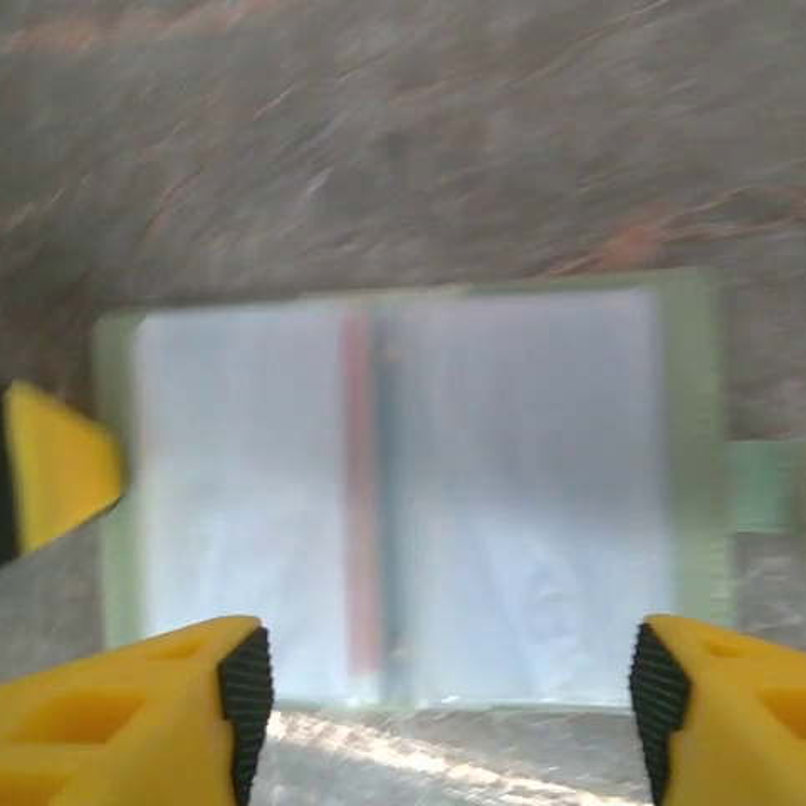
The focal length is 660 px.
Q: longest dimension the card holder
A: roughly 16 centimeters
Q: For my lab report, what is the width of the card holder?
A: roughly 10 centimeters
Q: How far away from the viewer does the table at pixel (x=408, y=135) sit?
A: roughly 17 centimeters
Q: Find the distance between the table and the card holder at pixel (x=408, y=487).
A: roughly 9 centimeters
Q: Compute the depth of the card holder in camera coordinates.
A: roughly 16 centimeters
